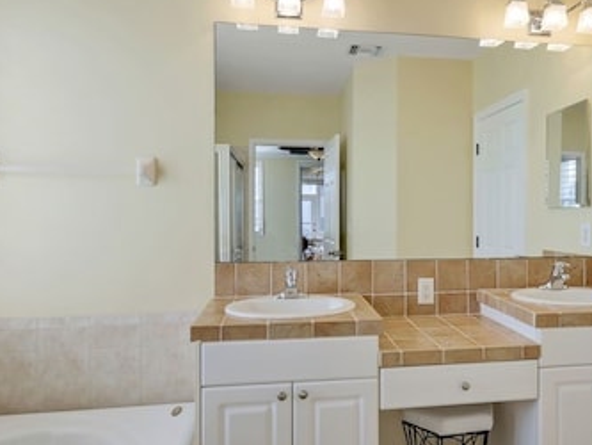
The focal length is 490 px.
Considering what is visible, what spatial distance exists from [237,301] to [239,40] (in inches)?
43.1

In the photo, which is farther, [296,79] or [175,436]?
[296,79]

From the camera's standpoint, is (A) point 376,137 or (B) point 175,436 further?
(A) point 376,137

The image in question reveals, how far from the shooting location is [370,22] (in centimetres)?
212

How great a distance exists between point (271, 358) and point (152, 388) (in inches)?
27.3

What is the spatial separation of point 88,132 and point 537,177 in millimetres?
1985

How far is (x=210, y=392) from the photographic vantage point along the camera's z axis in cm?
167

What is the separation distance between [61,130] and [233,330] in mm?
1091

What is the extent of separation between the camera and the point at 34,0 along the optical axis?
2.06m

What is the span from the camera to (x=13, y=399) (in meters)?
2.09

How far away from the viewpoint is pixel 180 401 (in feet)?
6.91

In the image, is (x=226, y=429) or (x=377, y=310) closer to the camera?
(x=226, y=429)

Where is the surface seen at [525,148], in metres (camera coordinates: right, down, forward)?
(1.10, -0.35, 2.20)

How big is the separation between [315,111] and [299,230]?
0.53 meters

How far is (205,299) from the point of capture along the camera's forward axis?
84.2 inches

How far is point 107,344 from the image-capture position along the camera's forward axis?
6.92ft

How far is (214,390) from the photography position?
5.47 feet

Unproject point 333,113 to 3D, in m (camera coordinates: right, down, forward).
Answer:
(0.18, -0.49, 2.19)

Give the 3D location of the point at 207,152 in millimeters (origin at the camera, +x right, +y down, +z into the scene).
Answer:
(-356, -296, 2114)

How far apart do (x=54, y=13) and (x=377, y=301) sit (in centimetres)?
177

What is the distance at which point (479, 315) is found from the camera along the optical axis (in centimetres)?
215
